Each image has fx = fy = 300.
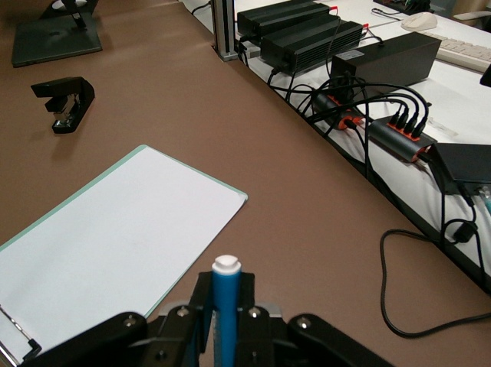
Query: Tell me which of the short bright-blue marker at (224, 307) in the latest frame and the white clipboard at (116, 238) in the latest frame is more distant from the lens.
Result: The white clipboard.
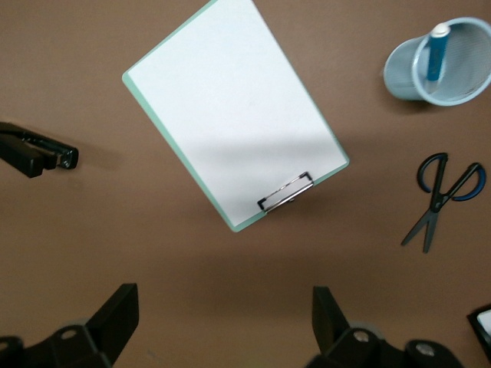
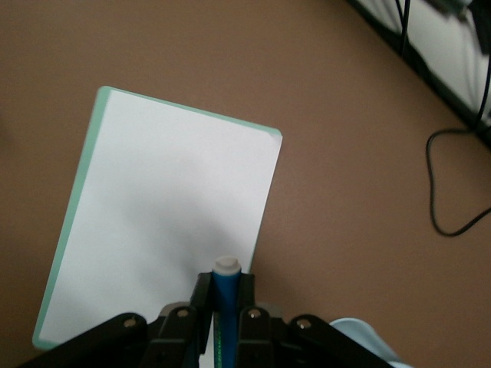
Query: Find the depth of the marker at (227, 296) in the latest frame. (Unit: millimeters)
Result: 150 mm.
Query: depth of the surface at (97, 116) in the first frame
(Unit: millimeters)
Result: 572 mm.
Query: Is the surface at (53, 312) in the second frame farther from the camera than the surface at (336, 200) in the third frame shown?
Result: Yes.
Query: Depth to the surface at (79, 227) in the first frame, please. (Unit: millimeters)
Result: 392 mm.
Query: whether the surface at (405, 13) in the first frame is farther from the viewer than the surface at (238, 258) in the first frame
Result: Yes.
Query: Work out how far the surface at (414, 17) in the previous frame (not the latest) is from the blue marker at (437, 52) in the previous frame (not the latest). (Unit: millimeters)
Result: 110 mm.
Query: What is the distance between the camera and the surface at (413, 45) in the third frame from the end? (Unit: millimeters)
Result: 587 mm.
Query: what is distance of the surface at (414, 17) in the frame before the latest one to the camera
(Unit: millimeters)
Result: 396 mm.
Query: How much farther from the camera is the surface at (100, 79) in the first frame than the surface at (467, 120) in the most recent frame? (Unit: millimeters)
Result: 301 mm.
